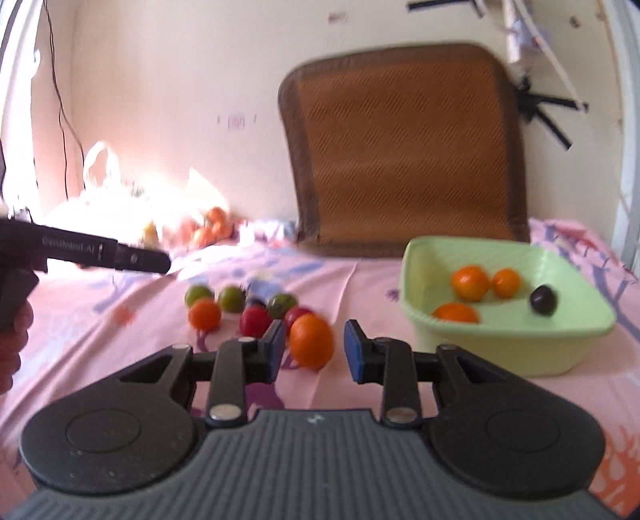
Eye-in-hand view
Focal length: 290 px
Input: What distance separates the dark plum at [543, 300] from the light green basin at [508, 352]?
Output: Roughly 11.2cm
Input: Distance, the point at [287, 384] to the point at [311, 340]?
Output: Roughly 3.6cm
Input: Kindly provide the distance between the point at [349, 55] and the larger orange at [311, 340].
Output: Roughly 42.6cm
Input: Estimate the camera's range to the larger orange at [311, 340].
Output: Roughly 19.3cm
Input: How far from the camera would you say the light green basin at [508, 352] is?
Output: Roughly 14.9cm
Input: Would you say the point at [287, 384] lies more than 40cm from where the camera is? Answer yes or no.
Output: No
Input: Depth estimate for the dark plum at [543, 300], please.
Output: Roughly 21.2cm
